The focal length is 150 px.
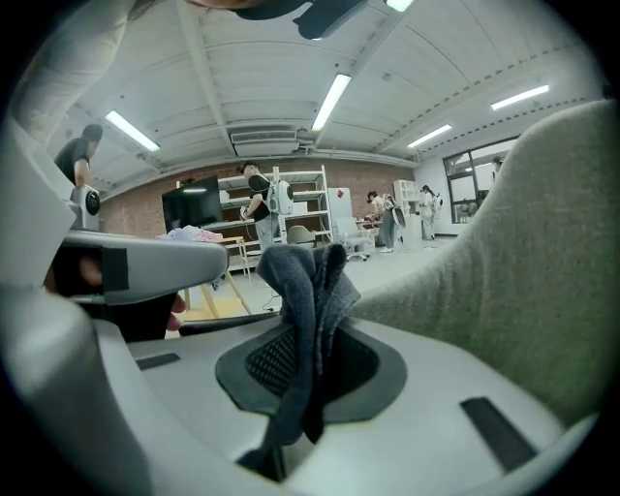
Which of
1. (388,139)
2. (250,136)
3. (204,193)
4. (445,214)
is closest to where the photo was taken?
(204,193)

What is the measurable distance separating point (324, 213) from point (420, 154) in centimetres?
430.1

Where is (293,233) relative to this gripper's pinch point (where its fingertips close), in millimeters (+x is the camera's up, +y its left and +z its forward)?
(200, 327, 2167)

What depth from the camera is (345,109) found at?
2180 millimetres

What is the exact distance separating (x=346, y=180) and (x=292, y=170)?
1.496 metres

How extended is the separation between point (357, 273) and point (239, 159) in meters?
3.505

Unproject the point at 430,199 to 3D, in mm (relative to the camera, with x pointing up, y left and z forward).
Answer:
(1248, -3282, 3383)

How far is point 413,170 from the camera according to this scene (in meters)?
4.405

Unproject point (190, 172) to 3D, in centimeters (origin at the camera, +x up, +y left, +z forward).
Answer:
(172.3, 303.0, 272.4)

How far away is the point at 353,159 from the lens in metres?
3.722

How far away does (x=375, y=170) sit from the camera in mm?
4021

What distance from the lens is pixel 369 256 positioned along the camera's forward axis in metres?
2.826

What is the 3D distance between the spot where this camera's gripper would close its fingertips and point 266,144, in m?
3.456

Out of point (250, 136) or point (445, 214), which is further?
point (445, 214)

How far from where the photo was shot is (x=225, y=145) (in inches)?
106.53

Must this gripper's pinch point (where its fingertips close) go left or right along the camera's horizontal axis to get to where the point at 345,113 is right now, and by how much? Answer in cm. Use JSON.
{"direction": "right", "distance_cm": 62.4}

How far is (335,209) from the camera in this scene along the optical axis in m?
3.105

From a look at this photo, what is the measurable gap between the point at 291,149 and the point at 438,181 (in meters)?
4.595

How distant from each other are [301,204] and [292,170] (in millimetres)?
1186

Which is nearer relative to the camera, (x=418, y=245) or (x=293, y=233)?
(x=293, y=233)

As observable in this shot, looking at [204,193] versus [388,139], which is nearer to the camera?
[204,193]

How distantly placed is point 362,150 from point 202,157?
175.72 inches

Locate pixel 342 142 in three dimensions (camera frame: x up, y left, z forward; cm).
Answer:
(270.0, -75.7, 343.4)

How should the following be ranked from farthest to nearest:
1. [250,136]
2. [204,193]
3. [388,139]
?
[388,139], [250,136], [204,193]

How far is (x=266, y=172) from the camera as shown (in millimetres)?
3247

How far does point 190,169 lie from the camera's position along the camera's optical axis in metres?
2.646
